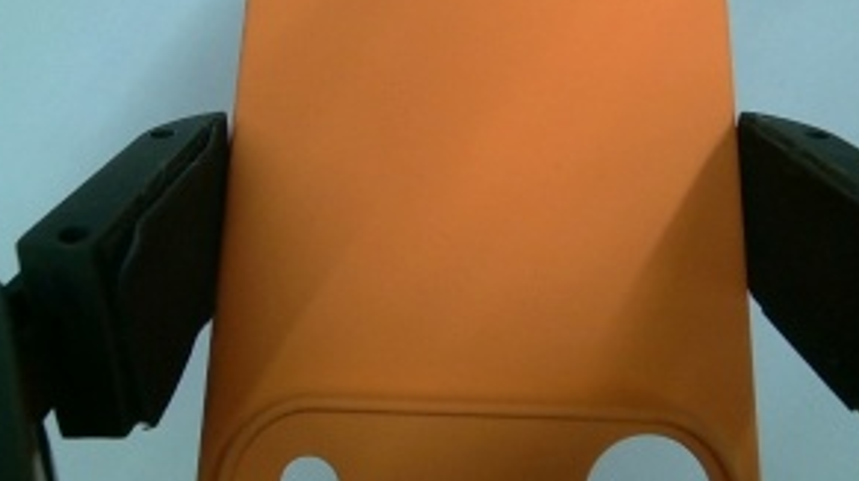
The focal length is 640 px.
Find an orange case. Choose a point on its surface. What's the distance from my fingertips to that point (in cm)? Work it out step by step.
Where the fingertips would meet: pixel (497, 162), depth ≈ 11.2 cm
Orange case: pixel (479, 320), depth ≈ 8.5 cm
Forward = object depth - fingertip depth = 8.5 - 11.2 = -2.7 cm
Right of the fingertips ≈ -0.5 cm
Down from the fingertips ≈ 2.1 cm
Distance = √(forward² + right² + down²) = √((-2.7)² + (-0.5)² + 2.1²) = 3.5 cm
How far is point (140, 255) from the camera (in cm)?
6.9
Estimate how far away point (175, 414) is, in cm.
18.5
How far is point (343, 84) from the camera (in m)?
0.091
